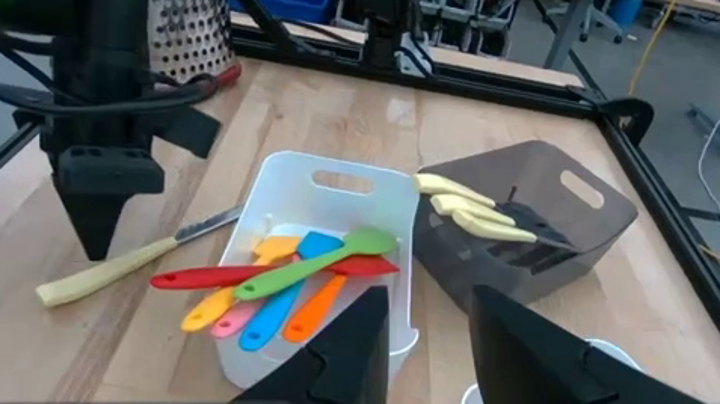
Relative to the camera, the spot at <577, 373> sits at a depth of 0.063 meters.
Along the camera's viewing axis, the spot at <500, 38> is 2.393 meters out.
The nearer to the camera, of the spot at <438, 8> and the spot at <183, 36>, is the spot at <183, 36>.
The camera's distance to the spot at <402, 128> comes out to 0.663 meters.
